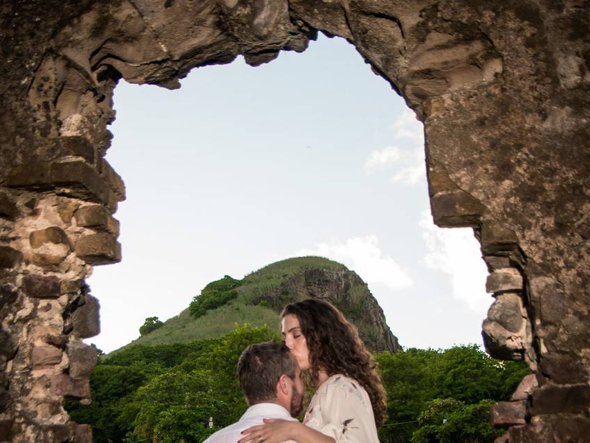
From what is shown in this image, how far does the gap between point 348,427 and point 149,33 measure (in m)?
2.77

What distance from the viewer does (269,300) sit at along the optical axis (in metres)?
73.1

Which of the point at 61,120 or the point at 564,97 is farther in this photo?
the point at 61,120

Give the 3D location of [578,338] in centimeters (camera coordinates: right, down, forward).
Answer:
(132, 54, 298)

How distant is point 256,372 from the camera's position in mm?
2480

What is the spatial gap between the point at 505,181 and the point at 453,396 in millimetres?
26006

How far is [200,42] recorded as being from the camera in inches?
164

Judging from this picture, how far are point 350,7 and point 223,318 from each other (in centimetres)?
6251

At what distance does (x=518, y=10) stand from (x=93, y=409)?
34645 millimetres

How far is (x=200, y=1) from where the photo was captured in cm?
397

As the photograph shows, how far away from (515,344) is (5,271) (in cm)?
285

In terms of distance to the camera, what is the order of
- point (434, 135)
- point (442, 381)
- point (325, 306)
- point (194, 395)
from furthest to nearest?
1. point (442, 381)
2. point (194, 395)
3. point (434, 135)
4. point (325, 306)

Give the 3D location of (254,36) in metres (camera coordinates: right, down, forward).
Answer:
(-0.26, -1.19, 4.12)

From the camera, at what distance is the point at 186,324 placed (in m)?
66.2

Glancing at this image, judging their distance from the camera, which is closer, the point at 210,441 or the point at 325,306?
the point at 210,441

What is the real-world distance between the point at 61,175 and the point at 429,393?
97.1ft

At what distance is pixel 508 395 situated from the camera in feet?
83.7

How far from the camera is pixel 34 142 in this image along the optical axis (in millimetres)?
3862

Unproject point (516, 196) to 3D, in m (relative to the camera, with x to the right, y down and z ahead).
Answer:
(1.13, -0.13, 3.27)

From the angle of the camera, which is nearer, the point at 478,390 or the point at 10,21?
the point at 10,21

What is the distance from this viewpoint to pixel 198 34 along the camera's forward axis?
412 cm

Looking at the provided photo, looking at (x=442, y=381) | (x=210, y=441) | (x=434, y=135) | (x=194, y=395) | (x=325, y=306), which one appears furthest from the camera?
(x=442, y=381)

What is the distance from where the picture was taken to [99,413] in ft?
112
